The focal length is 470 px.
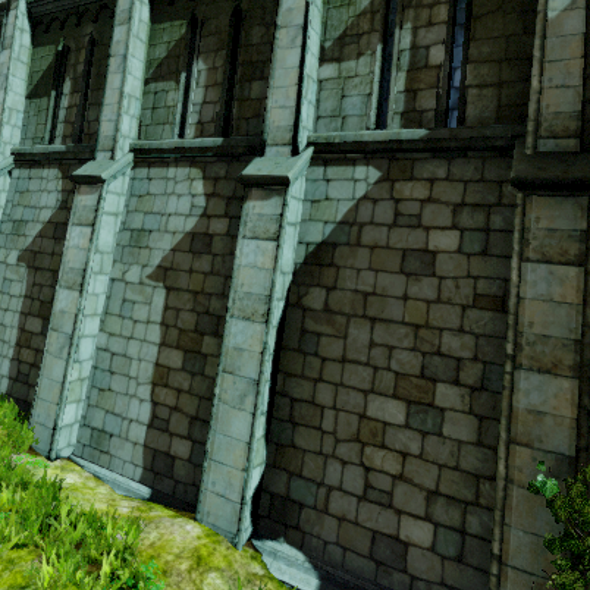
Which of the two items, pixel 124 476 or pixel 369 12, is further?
pixel 124 476

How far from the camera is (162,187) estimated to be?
820 centimetres

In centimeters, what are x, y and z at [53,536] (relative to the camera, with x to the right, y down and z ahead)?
(-269, 263, 552)

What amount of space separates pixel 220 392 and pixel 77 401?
323 cm

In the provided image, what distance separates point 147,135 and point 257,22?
2911 millimetres

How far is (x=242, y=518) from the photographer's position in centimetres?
647

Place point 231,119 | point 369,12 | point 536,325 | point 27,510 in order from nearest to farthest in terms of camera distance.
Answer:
point 536,325 → point 27,510 → point 369,12 → point 231,119

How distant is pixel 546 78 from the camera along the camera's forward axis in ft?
17.4

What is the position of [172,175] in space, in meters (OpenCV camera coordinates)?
(-2.21, -2.17, 8.13)

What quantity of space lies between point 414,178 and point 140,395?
18.2 ft

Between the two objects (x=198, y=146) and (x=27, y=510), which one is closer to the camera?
(x=27, y=510)

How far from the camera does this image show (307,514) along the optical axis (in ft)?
21.7

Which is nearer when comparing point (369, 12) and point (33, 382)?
point (369, 12)

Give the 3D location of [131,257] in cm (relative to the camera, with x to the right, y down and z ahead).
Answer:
(-297, -71, 837)

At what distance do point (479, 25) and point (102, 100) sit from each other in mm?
6650

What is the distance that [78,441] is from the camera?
8456 mm

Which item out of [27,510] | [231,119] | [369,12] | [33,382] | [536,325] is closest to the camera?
[536,325]

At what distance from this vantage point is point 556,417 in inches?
199

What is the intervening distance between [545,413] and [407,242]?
2.46 meters

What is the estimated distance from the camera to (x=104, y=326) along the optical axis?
845 centimetres

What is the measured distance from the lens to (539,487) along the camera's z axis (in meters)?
4.62

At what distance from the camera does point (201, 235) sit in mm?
7729

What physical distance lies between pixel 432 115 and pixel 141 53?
573cm
